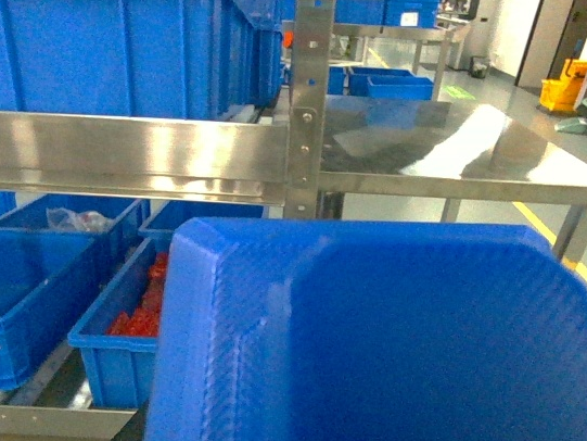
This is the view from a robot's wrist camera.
Please report the distance between the lens and the spot at (85, 287). Reply in plain English.
Answer: 43.2 inches or so.
If I'm looking through this camera, how far away is the spot at (74, 179)? Reply in plain English.
Answer: 21.5 inches or so.
How far back from the spot at (472, 238) is the spot at (94, 405) along the optical axis? Reply in plain English.
Answer: 29.1 inches farther.
distance camera the spot at (28, 268)
Reply in plain English.
Answer: Estimated at 46.2 inches.
